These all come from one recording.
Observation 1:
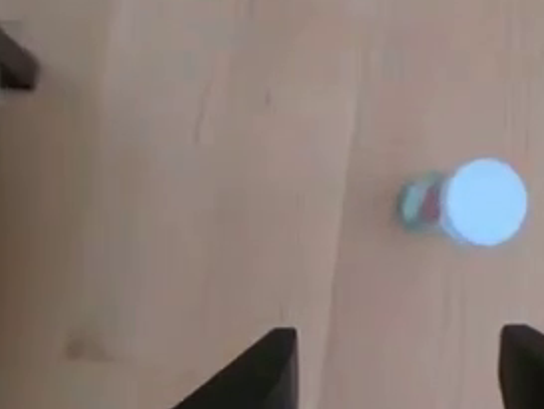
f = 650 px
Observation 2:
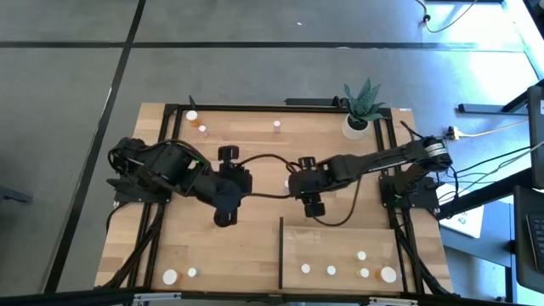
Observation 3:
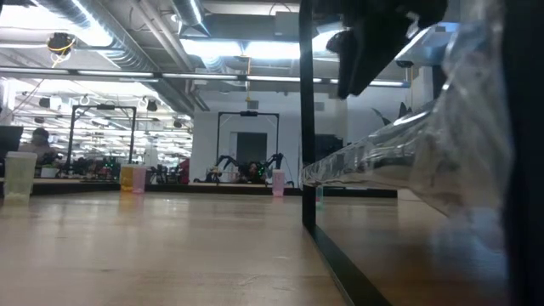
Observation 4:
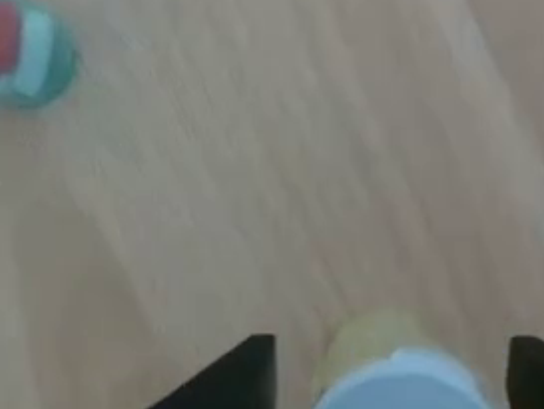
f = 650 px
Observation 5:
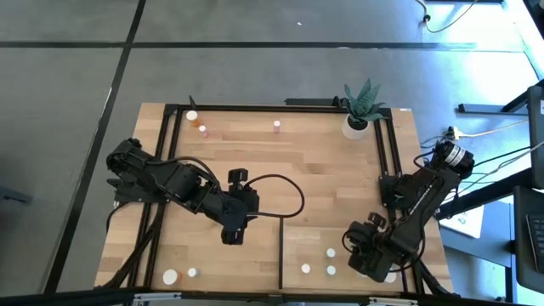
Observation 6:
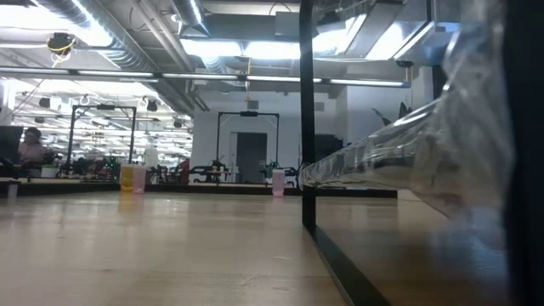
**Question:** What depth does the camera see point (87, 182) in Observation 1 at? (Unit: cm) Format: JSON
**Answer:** {"estimate_cm": 24.7}

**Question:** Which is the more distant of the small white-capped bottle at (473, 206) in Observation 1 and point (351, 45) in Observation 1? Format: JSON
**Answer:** {"estimate": "point (351, 45) in Observation 1"}

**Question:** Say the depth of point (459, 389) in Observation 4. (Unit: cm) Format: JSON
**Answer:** {"estimate_cm": 7.8}

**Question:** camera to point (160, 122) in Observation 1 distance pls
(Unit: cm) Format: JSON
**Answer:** {"estimate_cm": 24.9}

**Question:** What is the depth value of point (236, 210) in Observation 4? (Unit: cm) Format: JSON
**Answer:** {"estimate_cm": 14.3}

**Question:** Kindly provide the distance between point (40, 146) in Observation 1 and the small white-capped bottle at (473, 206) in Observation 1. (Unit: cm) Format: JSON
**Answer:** {"estimate_cm": 15.5}

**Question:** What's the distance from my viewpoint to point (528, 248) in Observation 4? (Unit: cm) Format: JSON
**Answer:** {"estimate_cm": 13.5}

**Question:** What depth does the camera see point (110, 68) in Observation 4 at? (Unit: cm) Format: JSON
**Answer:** {"estimate_cm": 14.6}

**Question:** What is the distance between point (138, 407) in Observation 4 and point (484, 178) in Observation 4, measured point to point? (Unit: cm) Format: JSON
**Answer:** {"estimate_cm": 9.2}

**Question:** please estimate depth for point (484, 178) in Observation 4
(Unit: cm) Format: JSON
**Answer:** {"estimate_cm": 13.6}

